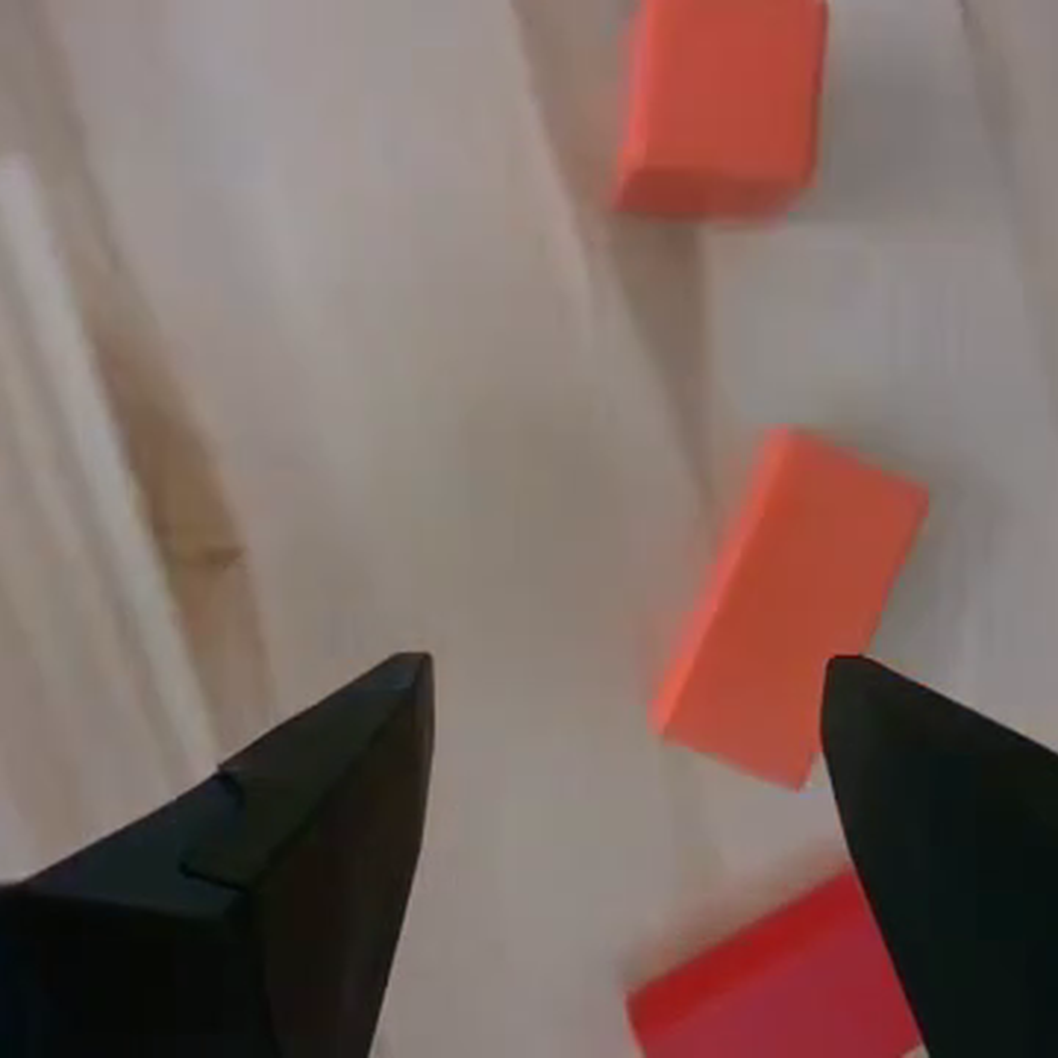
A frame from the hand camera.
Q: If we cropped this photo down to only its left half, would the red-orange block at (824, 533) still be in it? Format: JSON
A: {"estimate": "no"}
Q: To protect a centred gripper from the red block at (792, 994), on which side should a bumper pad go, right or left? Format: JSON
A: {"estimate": "right"}
